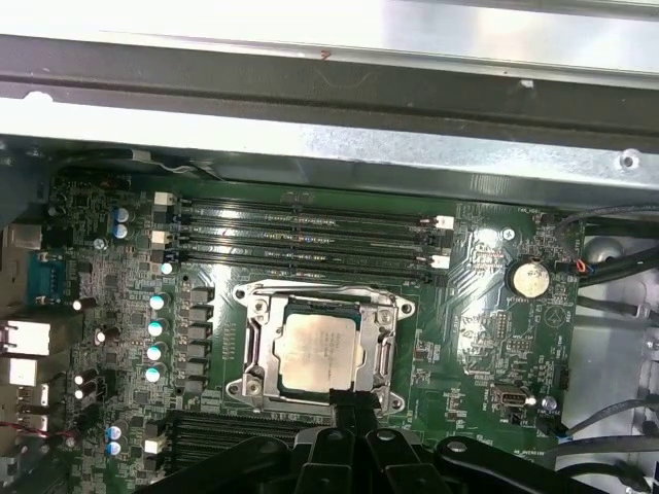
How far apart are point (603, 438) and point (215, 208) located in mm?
230

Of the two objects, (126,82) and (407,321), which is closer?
(126,82)

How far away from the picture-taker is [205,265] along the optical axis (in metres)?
0.234

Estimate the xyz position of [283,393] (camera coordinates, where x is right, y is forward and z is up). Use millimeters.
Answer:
(-26, 233, -81)

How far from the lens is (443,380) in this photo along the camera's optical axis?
0.237m

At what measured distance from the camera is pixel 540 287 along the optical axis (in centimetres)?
22.6

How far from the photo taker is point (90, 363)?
0.783 feet

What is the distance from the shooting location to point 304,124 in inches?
3.13

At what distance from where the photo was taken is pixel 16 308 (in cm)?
21.8

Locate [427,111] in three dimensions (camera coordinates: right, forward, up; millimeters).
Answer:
(19, 78, 27)

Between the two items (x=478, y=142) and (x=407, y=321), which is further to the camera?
(x=407, y=321)

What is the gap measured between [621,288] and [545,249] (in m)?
0.064

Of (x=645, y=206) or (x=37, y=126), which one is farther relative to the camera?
(x=645, y=206)

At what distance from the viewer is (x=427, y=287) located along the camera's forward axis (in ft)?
0.768

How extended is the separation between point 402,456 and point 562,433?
165 mm

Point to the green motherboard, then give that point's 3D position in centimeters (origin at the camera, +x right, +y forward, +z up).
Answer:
(474, 309), at (8.3, 23.4, -3.3)

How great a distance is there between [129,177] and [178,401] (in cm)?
13.4

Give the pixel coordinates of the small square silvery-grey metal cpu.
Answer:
[321, 354]

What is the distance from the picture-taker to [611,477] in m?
0.248
